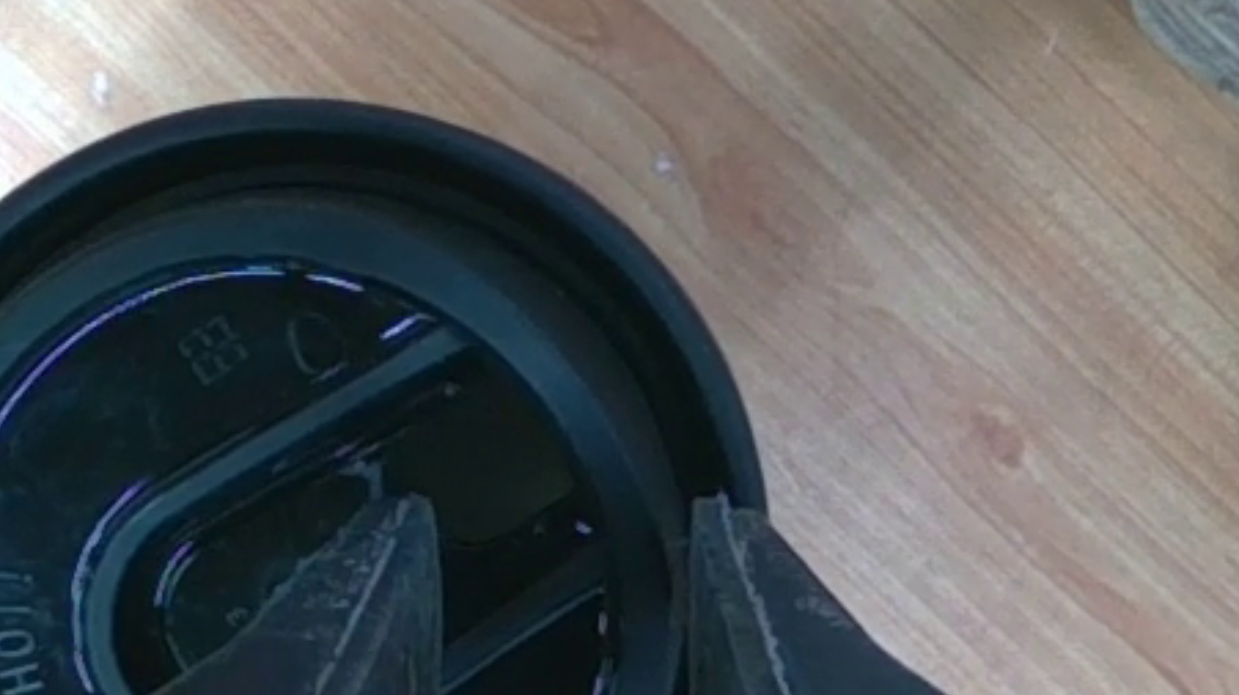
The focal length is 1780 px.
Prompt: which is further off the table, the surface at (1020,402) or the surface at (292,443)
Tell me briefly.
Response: The surface at (292,443) is higher.

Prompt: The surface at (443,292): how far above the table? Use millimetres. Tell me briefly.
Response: Its height is 111 millimetres.

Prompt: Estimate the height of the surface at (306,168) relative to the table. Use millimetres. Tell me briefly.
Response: It's 102 millimetres up.

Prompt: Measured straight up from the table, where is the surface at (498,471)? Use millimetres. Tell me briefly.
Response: Its height is 108 millimetres.

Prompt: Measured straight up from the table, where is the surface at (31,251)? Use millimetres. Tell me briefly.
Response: Its height is 103 millimetres.

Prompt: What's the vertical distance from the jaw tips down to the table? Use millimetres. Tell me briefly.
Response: I'd estimate 113 millimetres.

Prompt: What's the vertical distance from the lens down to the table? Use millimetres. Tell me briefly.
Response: The camera is at 262 millimetres.

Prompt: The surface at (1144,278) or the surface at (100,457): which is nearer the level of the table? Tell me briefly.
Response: The surface at (1144,278) is lower.

